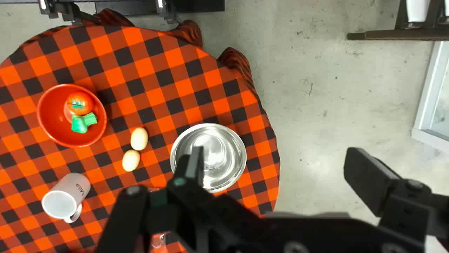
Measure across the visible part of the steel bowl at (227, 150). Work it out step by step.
True size ≈ 19.1 cm
Opposite edges: (177, 137), (242, 172)
Apparent size = √((242 - 177)² + (172 - 137)²) = 74 px
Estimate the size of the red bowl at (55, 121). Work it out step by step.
True size ≈ 15.4 cm
Opposite edges: (50, 137), (93, 94)
Apparent size = √((93 - 50)² + (137 - 94)²) = 61 px
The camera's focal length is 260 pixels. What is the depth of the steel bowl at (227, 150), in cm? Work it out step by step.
Depth = focal length · true size / apparent size = 260 · 19.1 / 74 = 67.1 cm
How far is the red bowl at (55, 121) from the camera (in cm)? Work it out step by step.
Depth = focal length · true size / apparent size = 260 · 15.4 / 61 = 65.6 cm
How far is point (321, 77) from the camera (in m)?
1.43
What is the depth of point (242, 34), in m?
1.33
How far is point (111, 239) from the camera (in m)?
0.08
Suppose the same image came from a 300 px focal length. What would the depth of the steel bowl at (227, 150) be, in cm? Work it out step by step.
Depth = focal length · true size / apparent size = 300 · 19.1 / 74 = 77.4 cm
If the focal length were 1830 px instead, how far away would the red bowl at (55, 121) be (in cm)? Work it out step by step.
Depth = focal length · true size / apparent size = 1830 · 15.4 / 61 = 462.0 cm
